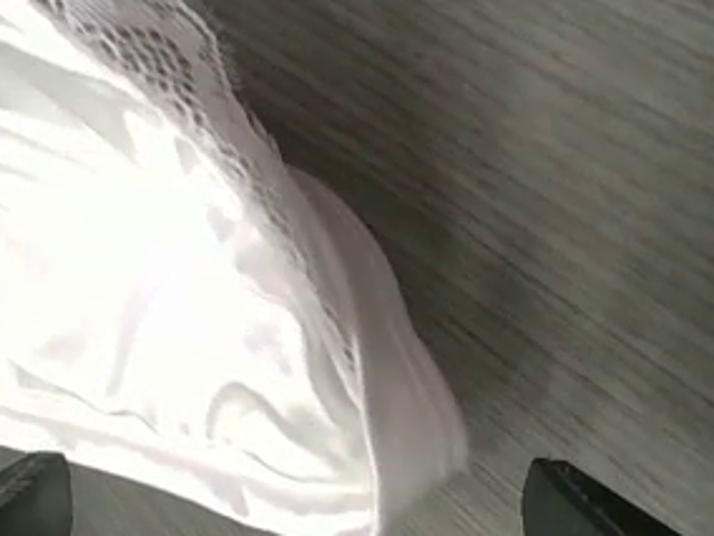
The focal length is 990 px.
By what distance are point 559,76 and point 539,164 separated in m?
0.015

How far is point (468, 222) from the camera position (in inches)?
7.29

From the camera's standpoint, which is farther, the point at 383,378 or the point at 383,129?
the point at 383,129

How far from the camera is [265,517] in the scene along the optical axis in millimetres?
190

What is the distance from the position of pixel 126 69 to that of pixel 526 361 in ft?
0.283

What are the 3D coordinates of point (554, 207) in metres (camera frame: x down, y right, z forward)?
(-0.010, 0.034, 0.172)

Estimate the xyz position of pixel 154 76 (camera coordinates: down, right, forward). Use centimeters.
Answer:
(-3.0, -3.2, 15.7)

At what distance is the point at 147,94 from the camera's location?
0.158 m

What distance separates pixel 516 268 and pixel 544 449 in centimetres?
3.4

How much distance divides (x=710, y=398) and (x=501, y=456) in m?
0.046

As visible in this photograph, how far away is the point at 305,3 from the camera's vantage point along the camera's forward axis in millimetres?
205

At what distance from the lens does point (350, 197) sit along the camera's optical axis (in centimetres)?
20.6

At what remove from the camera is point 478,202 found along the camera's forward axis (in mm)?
183

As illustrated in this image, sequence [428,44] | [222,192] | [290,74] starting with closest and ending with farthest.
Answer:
[222,192] → [428,44] → [290,74]

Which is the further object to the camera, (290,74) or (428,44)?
(290,74)

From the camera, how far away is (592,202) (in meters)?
0.166

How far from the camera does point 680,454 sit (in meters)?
0.162

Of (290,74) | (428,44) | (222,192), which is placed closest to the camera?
(222,192)

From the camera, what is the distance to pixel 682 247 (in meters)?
0.156

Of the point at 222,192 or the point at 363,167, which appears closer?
the point at 222,192

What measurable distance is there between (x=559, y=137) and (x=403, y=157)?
36mm

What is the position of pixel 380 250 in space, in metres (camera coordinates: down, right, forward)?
(-0.003, 0.005, 0.202)
